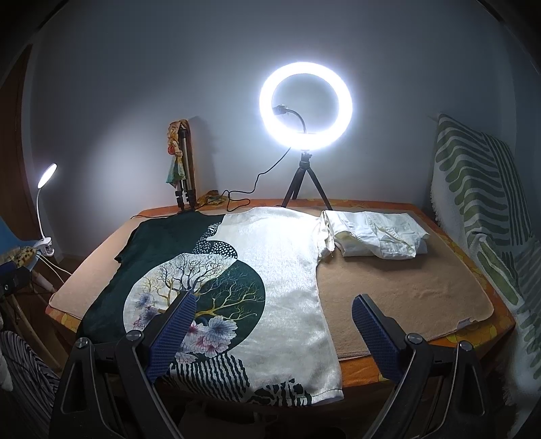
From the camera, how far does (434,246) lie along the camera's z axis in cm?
44.2

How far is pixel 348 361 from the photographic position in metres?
0.231

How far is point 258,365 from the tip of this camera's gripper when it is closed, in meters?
0.170

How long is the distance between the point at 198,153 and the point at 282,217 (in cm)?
40.2

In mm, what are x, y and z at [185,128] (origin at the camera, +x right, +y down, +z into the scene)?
(-299, -367, 613)

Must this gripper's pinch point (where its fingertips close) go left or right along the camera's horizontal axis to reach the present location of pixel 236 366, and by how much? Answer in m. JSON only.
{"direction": "left", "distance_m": 0.046}

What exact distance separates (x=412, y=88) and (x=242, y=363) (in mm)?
908

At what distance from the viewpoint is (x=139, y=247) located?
45.5 centimetres

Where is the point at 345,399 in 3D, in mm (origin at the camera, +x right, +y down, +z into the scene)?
(100, 225, 201)

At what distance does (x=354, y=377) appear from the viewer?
20.8cm

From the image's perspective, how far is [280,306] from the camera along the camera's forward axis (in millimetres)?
324

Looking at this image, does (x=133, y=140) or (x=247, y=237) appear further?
(x=133, y=140)

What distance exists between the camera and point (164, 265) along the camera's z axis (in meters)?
0.405

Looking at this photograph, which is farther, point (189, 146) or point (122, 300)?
point (189, 146)

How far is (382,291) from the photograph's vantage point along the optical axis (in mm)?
332

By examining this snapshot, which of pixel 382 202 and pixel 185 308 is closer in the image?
pixel 185 308

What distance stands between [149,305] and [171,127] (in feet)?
1.917

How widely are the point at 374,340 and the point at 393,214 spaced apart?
1.675ft

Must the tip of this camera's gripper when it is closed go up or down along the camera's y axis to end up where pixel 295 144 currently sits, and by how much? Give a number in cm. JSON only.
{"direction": "up", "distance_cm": 29.4}

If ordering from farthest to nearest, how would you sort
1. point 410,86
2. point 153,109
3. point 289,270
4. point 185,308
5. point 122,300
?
point 153,109 → point 410,86 → point 289,270 → point 122,300 → point 185,308

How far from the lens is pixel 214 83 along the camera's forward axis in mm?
557

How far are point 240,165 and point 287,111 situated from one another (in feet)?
0.878

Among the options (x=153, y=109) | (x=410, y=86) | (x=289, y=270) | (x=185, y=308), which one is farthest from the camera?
(x=153, y=109)

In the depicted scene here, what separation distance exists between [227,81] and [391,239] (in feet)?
2.244

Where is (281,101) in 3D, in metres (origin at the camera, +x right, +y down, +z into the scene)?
(0.031, -0.390, 0.527)

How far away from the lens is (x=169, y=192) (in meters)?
0.777

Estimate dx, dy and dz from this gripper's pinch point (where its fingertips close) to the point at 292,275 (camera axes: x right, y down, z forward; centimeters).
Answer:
(4.0, 4.3, 25.9)
